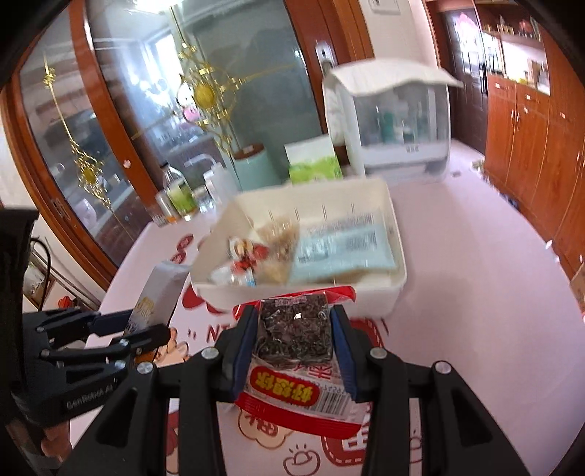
Input: Work out how far the spot at <132, 152> is from the spot at <408, 252>.
A: 31.8 inches
B: 133.7 inches
C: 15.5 inches
D: 65.2 inches
Output: A: 31.8 inches
Input: So how far away from us is the spot at <295, 178> in this picture?
A: 10.9 inches
B: 20.4 inches
C: 71.2 inches
D: 38.1 inches
Output: B: 20.4 inches
Input: Distance of the spot at <295, 178> relative to the spot at <435, 256>?
A: 14.0 inches
B: 5.4 inches
C: 8.7 inches
Output: A: 14.0 inches
Input: depth from camera for the spot at <161, 146>
A: 11.7 inches
B: 21.8 inches
Output: B: 21.8 inches
